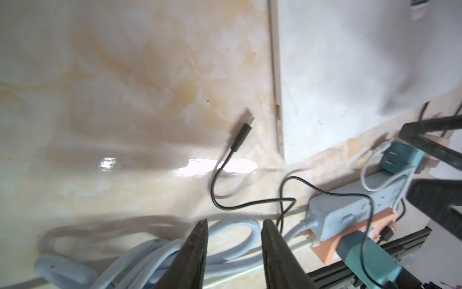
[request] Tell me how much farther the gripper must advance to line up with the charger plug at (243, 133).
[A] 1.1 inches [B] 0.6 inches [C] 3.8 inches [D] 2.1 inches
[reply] [D]
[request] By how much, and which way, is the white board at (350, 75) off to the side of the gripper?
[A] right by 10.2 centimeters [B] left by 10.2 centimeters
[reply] [A]
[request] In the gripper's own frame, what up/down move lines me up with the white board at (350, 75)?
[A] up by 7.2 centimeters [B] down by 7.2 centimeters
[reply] [A]
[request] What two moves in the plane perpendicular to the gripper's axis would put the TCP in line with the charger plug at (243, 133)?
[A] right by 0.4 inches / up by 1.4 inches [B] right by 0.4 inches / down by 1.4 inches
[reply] [A]
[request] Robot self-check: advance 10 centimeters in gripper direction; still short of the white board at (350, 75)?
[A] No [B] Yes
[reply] [A]
